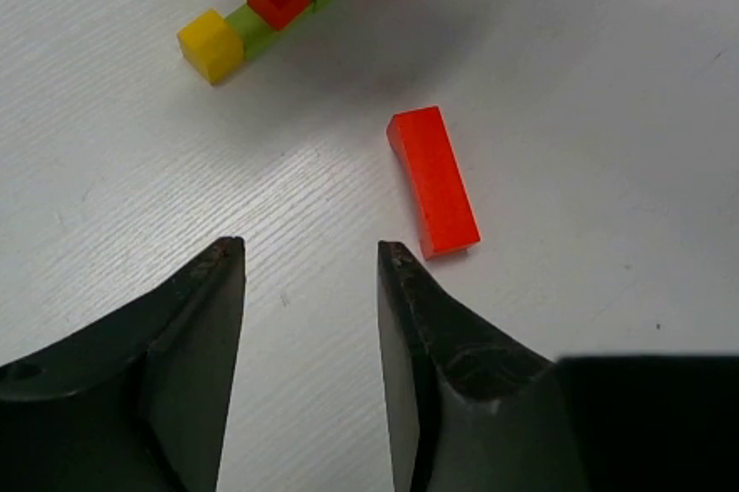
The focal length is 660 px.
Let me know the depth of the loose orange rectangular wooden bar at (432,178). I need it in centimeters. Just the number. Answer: 33.8
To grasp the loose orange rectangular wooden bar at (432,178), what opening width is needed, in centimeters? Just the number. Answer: 2.9
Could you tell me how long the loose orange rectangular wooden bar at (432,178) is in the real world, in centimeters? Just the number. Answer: 7.8
